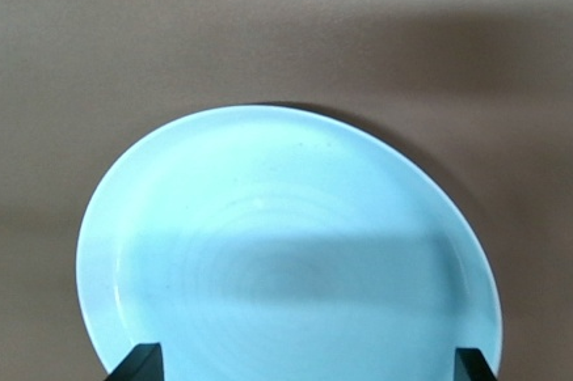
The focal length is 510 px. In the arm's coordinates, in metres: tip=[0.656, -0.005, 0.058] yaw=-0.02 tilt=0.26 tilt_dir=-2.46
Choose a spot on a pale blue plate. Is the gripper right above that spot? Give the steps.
Pale blue plate: pixel (307, 279)
Where the gripper would land: (348, 276)
Error right in the picture ≈ -0.019 m
Error up in the picture ≈ -0.003 m
Picture right, in the arm's axes = (cos(yaw), sin(yaw)) = (cos(-0.02), sin(-0.02)) = (1.000, -0.020)
Picture up, in the arm's axes = (-sin(yaw), cos(yaw)) = (0.020, 1.000)
Move = error right · picture right + error up · picture up = -0.019 · (1.000, -0.020) + (-0.003) · (0.020, 1.000) = (-0.019, -0.003) m
Goal = tip + move = (0.656, -0.005) + (-0.019, -0.003) = (0.637, -0.008) m
Distance to move = √((-0.019)² + (-0.003)²) = 0.019 m
Lined up (within 0.02 m)? 0.019 < 0.02, so yes
